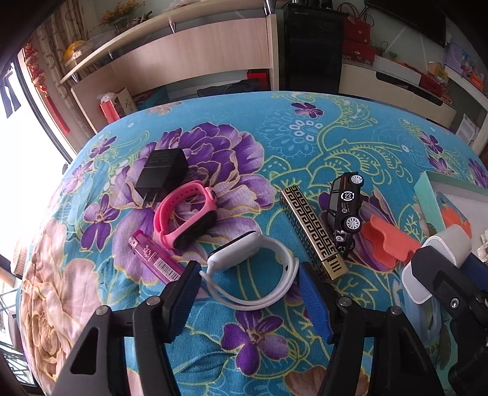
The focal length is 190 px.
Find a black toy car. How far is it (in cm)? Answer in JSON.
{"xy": [344, 221], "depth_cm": 11.6}
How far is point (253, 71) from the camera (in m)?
1.053
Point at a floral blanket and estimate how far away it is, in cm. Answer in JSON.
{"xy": [255, 145], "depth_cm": 20.2}
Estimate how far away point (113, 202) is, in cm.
18.1
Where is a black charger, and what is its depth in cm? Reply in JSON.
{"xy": [165, 169], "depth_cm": 16.4}
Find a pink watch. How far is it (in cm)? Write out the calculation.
Position in the image: (200, 221)
Opposite edges: (158, 234), (214, 193)
Apparent size = √((214 - 158)² + (234 - 193)²) = 69 px
Actual size ≈ 5.7 cm
Distance from the camera = focal length × actual size / apparent size = 190 × 5.7 / 69 = 15.7 cm
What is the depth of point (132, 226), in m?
0.162
